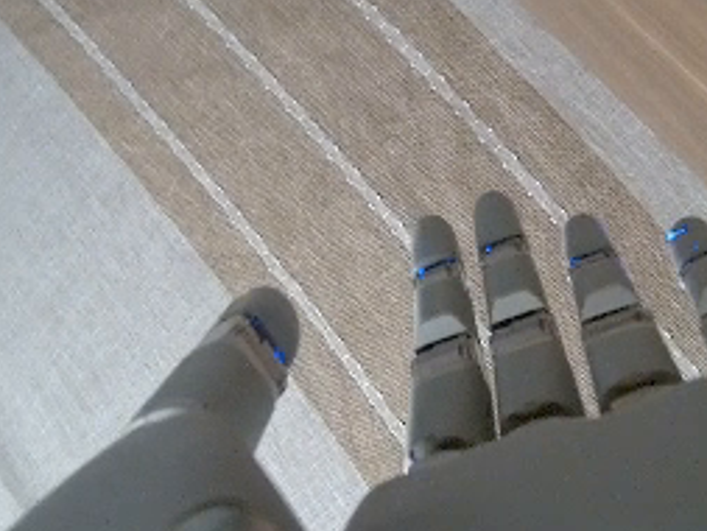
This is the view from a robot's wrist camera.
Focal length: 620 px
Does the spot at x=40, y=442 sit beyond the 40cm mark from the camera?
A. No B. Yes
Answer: B. Yes
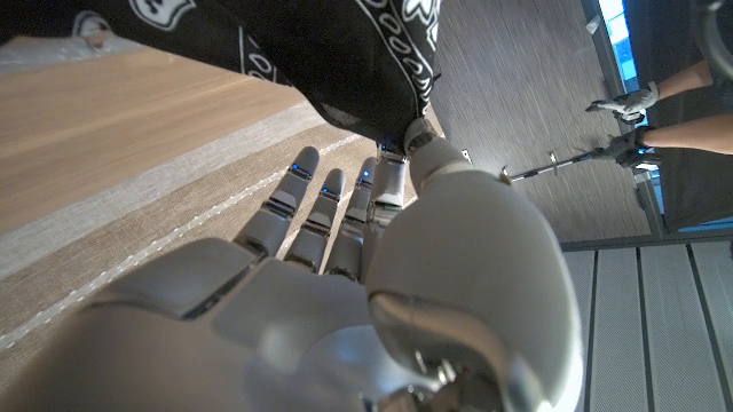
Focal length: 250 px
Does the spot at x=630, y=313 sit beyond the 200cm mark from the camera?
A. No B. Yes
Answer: A. No
